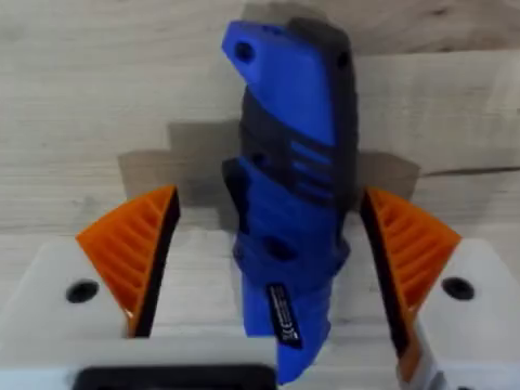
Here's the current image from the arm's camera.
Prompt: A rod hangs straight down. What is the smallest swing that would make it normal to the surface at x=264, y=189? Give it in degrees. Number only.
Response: 21

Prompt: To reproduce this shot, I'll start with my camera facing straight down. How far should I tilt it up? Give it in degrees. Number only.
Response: 35

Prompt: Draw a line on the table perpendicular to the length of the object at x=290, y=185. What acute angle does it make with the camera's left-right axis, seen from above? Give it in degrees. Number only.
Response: 8

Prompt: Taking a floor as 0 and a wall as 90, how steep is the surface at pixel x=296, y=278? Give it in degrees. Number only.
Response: 9

